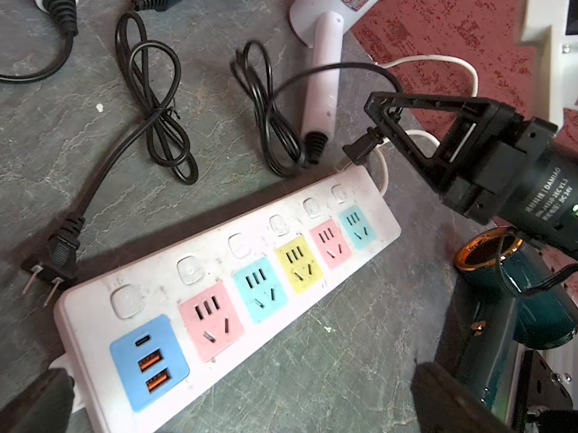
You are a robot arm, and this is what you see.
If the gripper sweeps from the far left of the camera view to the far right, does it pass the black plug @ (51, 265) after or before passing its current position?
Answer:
before
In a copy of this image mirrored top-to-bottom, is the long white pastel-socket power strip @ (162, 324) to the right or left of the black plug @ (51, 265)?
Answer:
right
